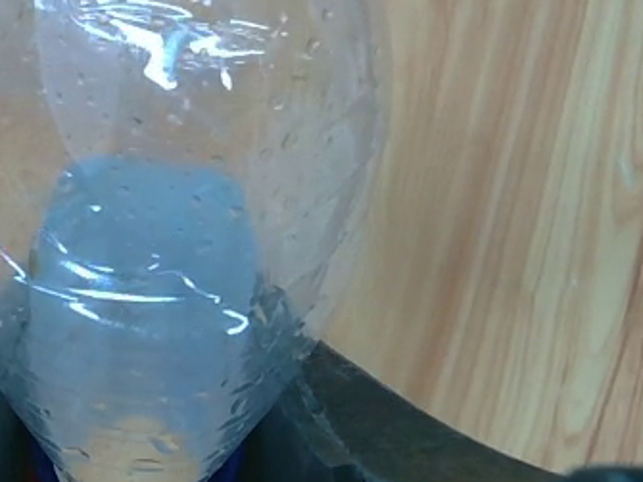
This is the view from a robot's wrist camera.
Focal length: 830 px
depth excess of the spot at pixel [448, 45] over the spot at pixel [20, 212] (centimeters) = 26.9
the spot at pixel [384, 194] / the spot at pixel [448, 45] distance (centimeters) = 6.7
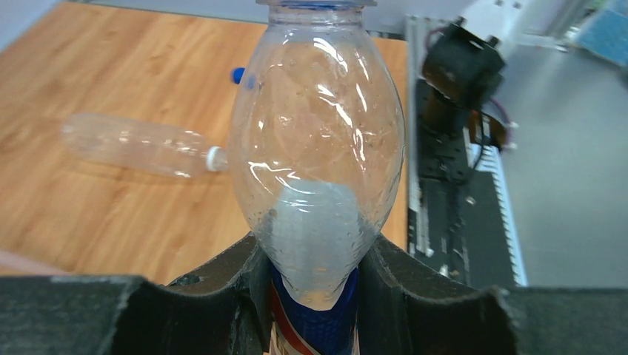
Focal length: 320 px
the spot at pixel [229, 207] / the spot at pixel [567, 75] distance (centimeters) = 61.9
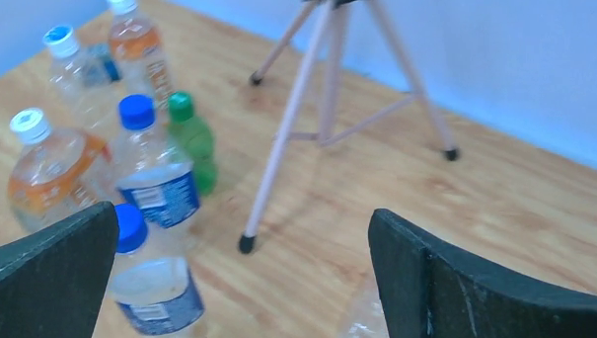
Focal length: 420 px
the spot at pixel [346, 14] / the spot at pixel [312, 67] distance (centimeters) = 6.7
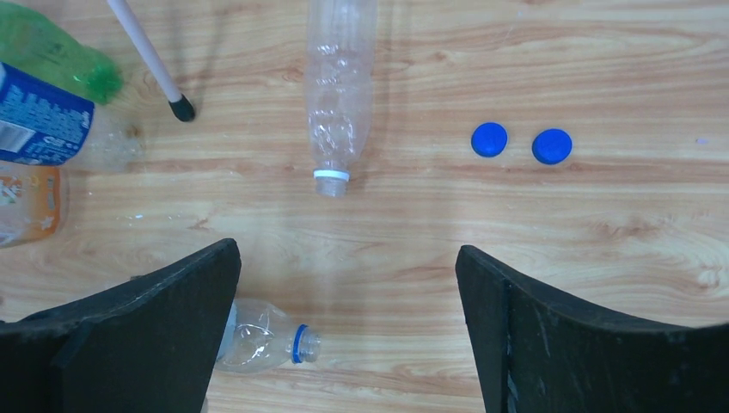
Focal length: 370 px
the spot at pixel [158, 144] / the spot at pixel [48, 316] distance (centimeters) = 37.3
